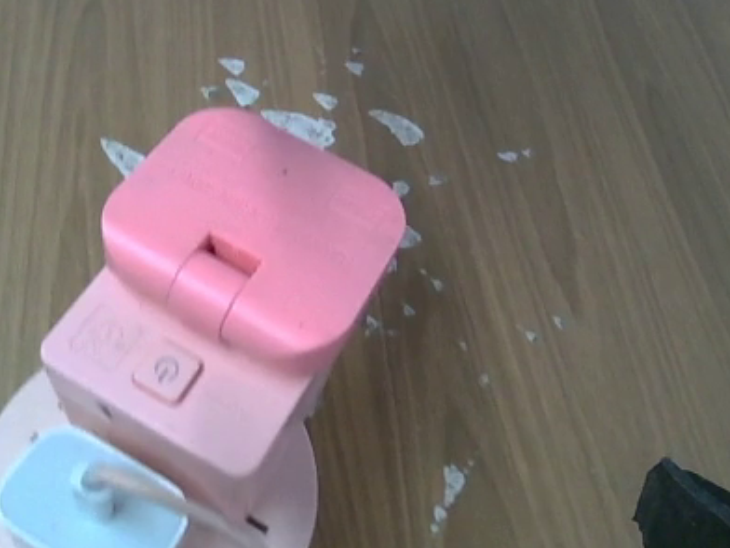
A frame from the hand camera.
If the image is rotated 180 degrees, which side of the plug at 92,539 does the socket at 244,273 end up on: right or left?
Left.

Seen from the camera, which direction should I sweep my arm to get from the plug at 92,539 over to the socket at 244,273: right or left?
Right.

